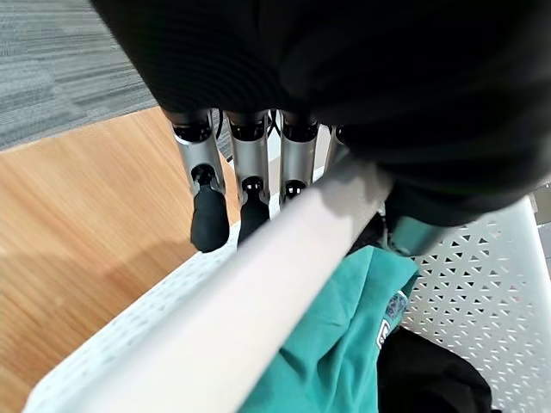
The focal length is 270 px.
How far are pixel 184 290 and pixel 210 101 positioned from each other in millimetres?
99

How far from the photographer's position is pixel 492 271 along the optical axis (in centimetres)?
24.6

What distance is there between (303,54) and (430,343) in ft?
1.24

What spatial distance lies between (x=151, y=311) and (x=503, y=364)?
361mm

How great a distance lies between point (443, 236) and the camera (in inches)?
3.62

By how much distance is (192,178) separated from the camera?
123 mm

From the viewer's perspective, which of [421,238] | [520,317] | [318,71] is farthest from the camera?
[520,317]

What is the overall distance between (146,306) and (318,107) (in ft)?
0.44

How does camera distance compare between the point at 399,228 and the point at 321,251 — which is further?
the point at 399,228

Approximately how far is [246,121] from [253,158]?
0.03 meters

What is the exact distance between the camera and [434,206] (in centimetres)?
7.8

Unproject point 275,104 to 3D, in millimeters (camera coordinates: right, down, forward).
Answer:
(-2, -34, 77)

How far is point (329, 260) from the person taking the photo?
0.222ft

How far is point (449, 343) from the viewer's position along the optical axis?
12.33 inches

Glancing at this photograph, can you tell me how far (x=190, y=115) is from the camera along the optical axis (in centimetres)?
9.3

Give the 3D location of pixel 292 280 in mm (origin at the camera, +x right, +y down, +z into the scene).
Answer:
(2, 13, 62)

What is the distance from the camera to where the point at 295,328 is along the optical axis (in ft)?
0.45

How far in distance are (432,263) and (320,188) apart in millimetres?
259

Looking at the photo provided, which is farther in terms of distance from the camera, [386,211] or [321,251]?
[386,211]

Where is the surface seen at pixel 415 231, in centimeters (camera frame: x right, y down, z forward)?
(4.6, 0.3, 9.2)

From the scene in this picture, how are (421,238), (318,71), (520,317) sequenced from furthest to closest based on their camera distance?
(520,317) → (421,238) → (318,71)

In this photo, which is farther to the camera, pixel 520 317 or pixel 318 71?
pixel 520 317

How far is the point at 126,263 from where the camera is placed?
26.5 centimetres
